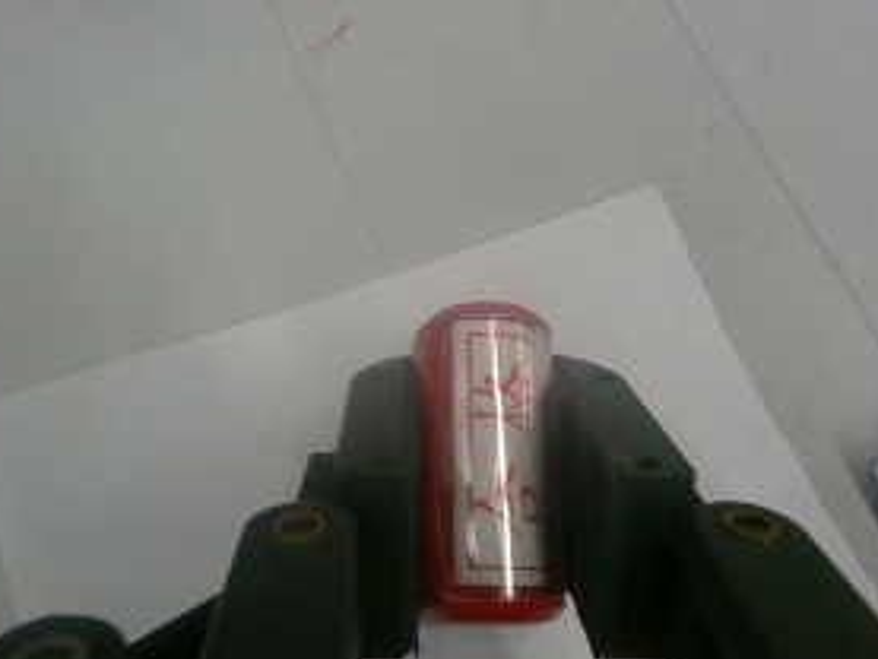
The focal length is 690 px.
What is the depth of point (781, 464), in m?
0.134
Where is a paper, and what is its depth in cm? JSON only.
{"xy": [134, 454], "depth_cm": 12.9}
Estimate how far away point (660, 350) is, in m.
0.140
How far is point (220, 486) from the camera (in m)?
0.128
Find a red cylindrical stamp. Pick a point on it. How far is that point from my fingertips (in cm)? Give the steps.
Where the fingertips would meet: at (474, 432), depth ≈ 11.2 cm
Red cylindrical stamp: at (483, 340), depth ≈ 9.7 cm
Ahead = object depth − fingertip depth = 9.7 − 11.2 = -1.5 cm
Right of the fingertips ≈ 0.0 cm
Down from the fingertips ≈ -1.4 cm
Total distance = √(ahead² + right² + down²) = √((-1.5)² + 0.0² + (-1.4)²) = 2.1 cm
